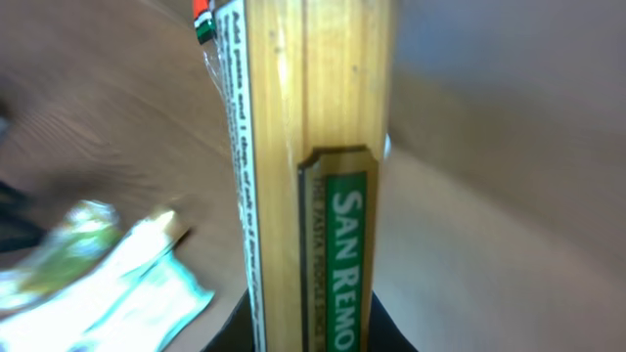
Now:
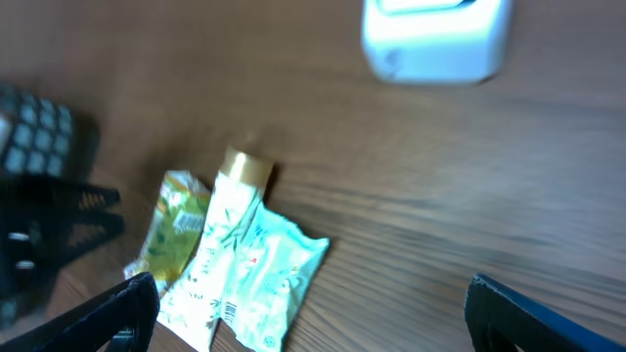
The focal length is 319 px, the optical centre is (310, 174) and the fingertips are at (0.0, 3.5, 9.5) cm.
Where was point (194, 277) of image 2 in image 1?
[68, 303]
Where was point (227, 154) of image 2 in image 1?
[156, 208]
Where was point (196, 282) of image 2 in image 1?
[69, 308]
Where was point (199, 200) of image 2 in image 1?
[110, 235]
